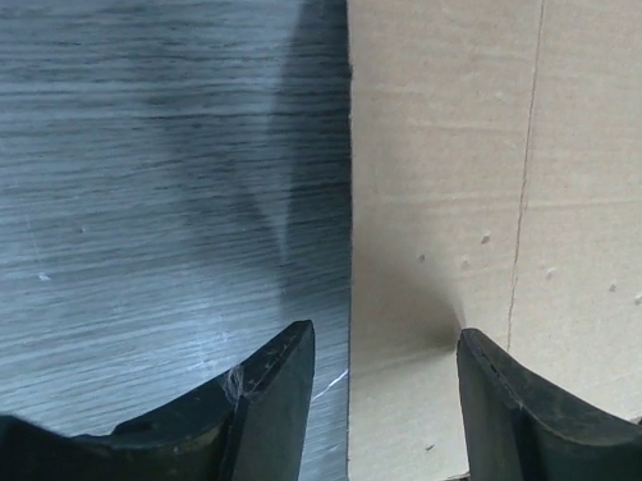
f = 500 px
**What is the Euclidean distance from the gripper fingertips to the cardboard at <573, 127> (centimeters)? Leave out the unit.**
8.4

